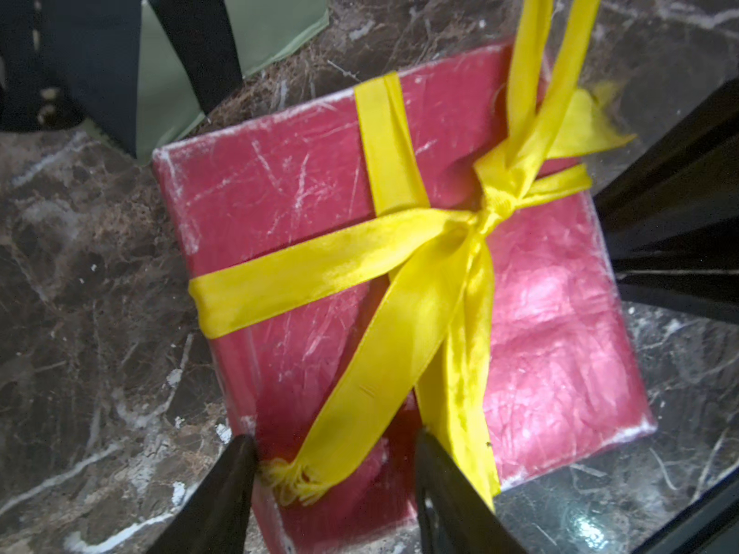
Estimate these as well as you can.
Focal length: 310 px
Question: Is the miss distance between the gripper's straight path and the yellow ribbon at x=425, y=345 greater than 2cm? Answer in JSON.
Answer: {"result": true}

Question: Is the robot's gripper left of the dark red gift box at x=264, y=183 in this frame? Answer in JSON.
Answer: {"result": false}

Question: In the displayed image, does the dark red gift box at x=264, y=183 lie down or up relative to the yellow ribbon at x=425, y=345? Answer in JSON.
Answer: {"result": "up"}

